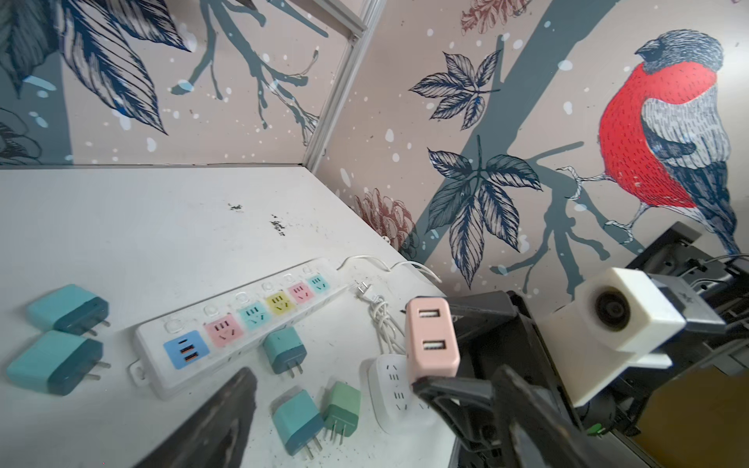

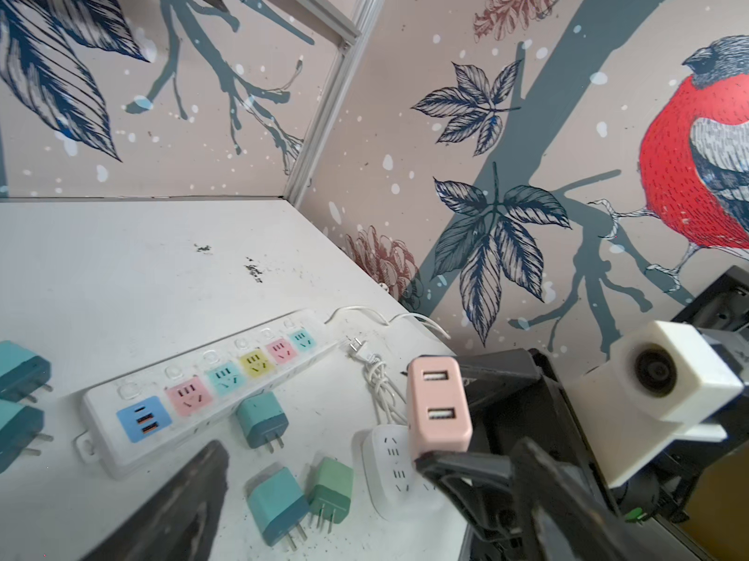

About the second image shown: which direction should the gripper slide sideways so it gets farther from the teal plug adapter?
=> Right.
